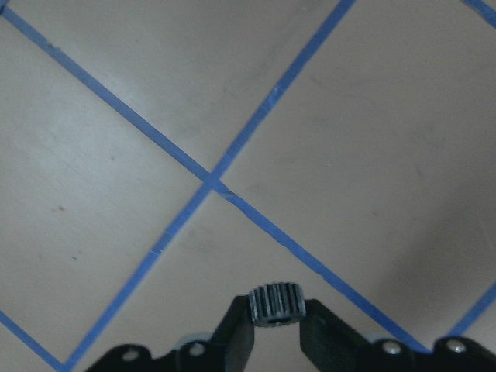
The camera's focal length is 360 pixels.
Estimate the gear's real width, not how big it looks in the image. Answer in centimetres. Round it.
around 2 centimetres
Tell me how far into the scene the gear sits, measured from the camera. Answer in centimetres. Round it.
around 14 centimetres
